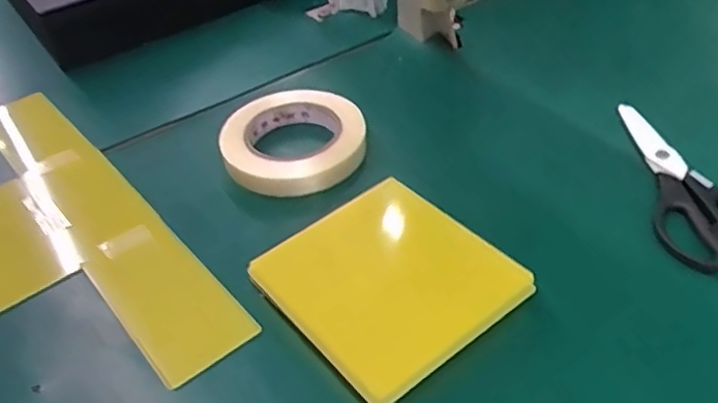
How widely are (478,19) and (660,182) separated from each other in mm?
285

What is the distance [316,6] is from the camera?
727 mm

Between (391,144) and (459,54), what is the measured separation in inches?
4.81

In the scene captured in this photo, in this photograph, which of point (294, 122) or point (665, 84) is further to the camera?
point (665, 84)

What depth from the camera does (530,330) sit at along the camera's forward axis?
1.360 ft

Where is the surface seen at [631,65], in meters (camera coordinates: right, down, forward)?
(0.344, -0.172, 0.809)

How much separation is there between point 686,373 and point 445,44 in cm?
39.7

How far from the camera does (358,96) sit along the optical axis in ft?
2.205

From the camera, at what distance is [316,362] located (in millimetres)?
393

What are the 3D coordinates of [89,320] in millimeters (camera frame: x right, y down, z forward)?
(-182, 81, 433)

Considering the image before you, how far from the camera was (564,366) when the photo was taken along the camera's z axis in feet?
1.315

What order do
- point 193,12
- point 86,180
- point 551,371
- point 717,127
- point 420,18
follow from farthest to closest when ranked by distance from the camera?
point 717,127, point 193,12, point 420,18, point 86,180, point 551,371

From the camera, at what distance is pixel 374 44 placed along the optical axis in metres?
0.668

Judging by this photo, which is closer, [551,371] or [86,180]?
[551,371]

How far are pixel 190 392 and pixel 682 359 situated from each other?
0.996 ft

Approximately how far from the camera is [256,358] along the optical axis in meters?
0.401

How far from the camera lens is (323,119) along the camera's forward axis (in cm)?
56.4

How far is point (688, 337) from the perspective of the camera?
40.5cm

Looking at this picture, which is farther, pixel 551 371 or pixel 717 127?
pixel 717 127

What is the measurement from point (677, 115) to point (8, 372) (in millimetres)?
804

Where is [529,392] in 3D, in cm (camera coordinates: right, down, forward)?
(10.2, 11.5, 38.6)

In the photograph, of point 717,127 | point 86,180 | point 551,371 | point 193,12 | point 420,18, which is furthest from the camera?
point 717,127

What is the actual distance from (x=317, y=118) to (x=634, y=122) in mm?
269
